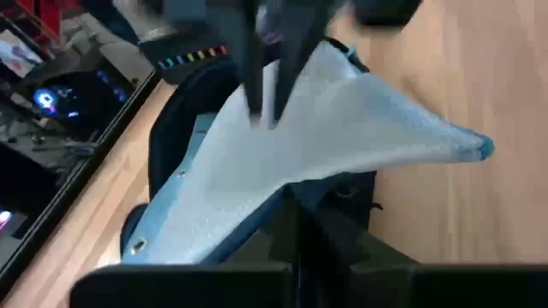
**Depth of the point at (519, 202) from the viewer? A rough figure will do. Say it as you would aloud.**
twenty-four centimetres

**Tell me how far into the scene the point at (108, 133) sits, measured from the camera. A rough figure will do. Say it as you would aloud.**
fifty-one centimetres

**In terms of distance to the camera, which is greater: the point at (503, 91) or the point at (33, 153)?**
the point at (33, 153)

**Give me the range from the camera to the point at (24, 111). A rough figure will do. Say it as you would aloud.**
two hundred fifty centimetres

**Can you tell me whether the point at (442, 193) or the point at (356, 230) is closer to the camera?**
the point at (356, 230)

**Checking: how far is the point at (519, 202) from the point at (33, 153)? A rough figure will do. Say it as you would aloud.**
three hundred seventeen centimetres

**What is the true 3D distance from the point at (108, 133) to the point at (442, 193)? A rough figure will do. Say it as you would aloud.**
fifty-four centimetres

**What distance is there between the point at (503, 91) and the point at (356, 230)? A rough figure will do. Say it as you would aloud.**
thirty-four centimetres

